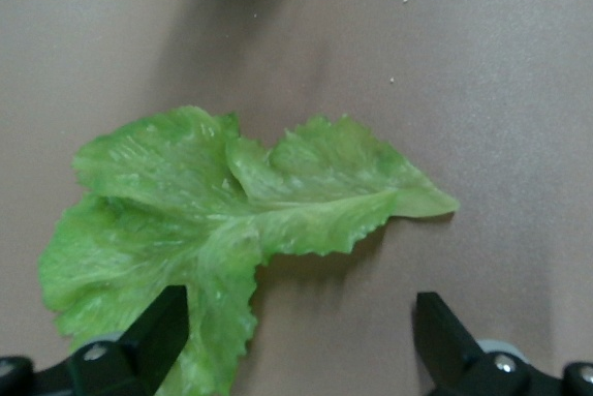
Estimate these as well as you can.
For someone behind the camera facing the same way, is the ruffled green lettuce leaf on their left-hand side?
yes

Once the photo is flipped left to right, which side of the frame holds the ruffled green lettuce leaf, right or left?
right

